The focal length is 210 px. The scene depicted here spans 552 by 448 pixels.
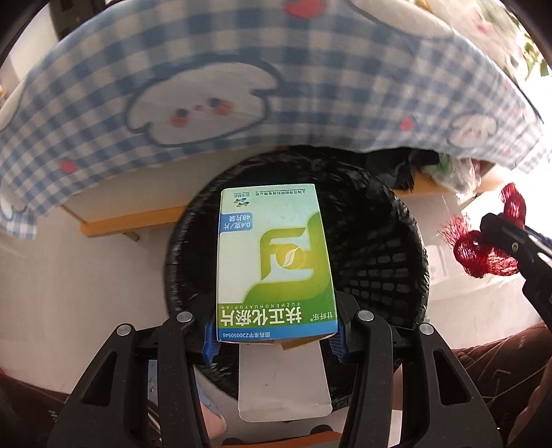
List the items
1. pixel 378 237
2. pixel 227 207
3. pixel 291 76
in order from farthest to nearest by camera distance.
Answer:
pixel 378 237 → pixel 291 76 → pixel 227 207

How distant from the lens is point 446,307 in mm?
429

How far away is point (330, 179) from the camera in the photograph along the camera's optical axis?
0.825 ft

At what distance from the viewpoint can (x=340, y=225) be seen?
30.4 cm

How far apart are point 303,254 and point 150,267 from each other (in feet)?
1.60

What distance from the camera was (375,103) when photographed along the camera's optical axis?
148 mm

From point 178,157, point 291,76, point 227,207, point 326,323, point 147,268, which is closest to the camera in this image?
point 326,323

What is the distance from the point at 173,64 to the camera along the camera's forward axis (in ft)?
0.32

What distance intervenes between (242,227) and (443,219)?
71.2cm

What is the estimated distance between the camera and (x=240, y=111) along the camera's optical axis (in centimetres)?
14.9

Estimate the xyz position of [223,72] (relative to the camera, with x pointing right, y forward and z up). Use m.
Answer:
(-0.035, 0.114, 0.105)

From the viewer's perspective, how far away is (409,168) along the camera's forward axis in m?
0.33

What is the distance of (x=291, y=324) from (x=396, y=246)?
0.21m

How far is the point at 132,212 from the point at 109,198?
5.4 cm

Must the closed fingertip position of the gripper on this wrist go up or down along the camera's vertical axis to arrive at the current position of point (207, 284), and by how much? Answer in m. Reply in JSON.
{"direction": "down", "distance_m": 0.037}

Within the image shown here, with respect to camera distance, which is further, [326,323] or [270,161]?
[270,161]

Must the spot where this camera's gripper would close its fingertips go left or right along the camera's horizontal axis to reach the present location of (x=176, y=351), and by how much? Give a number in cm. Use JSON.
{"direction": "left", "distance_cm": 3.2}

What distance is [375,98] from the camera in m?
0.14

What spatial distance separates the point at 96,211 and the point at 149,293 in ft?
0.79

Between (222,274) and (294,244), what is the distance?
0.109 ft

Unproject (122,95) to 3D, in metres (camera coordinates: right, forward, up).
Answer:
(-0.111, 0.103, 0.096)

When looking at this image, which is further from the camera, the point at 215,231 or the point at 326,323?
the point at 215,231

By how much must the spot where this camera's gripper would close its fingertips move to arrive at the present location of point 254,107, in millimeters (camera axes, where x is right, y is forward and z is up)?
(-15, 17, 128)

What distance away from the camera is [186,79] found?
0.367 feet

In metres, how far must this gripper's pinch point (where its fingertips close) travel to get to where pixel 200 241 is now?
0.13

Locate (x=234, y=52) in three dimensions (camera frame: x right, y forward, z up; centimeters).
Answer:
(-2.6, 10.1, 11.2)
